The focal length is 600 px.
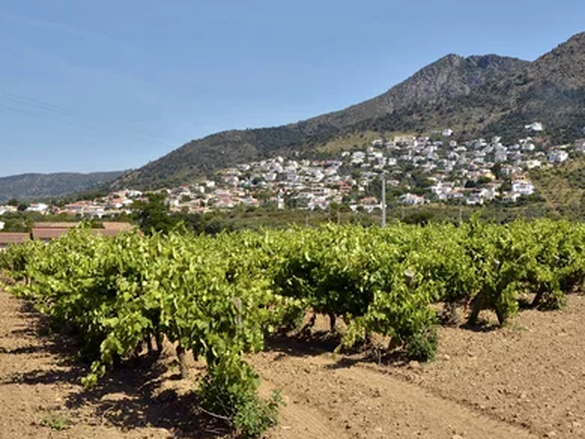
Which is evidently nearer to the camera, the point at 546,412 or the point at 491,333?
the point at 546,412

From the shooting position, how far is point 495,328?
1026 centimetres

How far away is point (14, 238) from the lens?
168 feet

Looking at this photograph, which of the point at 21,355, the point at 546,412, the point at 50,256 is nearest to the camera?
the point at 546,412

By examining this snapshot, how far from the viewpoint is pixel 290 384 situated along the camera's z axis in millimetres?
7433

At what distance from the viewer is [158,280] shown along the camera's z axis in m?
6.69

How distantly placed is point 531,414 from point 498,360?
6.97 ft

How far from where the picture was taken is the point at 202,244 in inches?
404

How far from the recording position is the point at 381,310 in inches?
325

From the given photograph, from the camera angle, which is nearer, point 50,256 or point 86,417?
point 86,417

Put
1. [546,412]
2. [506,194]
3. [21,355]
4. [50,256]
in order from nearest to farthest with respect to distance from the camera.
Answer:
1. [546,412]
2. [21,355]
3. [50,256]
4. [506,194]

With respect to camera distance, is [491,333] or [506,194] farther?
[506,194]

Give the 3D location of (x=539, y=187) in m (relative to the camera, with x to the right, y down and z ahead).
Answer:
(29.40, -3.83, 70.28)

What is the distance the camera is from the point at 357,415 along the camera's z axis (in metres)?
6.21

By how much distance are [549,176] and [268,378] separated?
72.4 m

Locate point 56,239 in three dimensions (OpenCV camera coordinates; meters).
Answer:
(-5.37, 0.46, 14.19)

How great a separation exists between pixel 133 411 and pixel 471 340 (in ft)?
17.5

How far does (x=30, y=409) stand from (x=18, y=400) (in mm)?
385

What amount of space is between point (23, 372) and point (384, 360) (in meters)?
4.77

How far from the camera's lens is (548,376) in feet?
23.7

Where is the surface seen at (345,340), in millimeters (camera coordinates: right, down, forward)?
(698, 1594, 7943)

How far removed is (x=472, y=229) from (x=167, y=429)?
8.52 metres

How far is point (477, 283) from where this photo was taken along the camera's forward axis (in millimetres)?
10120
